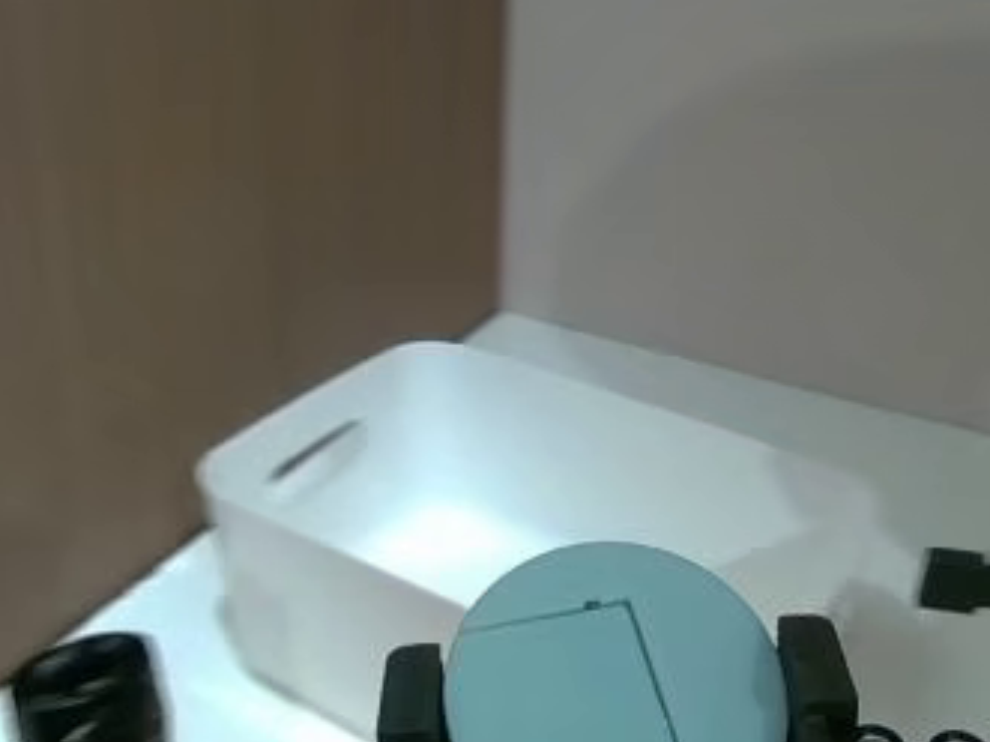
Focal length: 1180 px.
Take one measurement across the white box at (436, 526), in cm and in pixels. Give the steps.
Actual size ≈ 27.5 cm
Edge pixels: (225, 583), (753, 442)
Size in the image = √((753 - 225)² + (583 - 442)²) = 547 px
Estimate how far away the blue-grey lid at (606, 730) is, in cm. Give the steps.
Actual size ≈ 4.9 cm
Edge pixels: (450, 730), (785, 730)
Size in the image = 785 - 450 = 335 px
Depth = focal length × actual size / size in the image = 1180 × 4.9 / 335 = 17.3 cm
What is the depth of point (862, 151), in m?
0.824
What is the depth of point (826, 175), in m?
0.841
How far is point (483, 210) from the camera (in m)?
0.947
